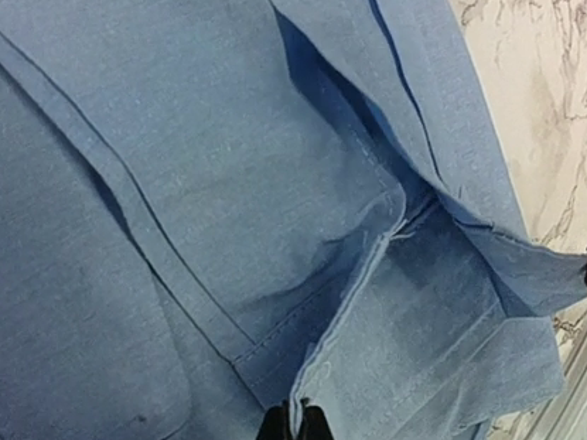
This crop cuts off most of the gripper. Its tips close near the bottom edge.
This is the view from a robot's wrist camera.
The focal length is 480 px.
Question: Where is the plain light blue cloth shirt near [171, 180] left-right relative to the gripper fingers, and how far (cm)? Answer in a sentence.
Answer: Compared with the fingertips, the plain light blue cloth shirt near [171, 180] sits off to the side by 3cm left.

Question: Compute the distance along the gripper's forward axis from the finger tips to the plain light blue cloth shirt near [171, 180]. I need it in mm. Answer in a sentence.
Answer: The along-axis distance from the fingertips to the plain light blue cloth shirt near [171, 180] works out to 30mm.

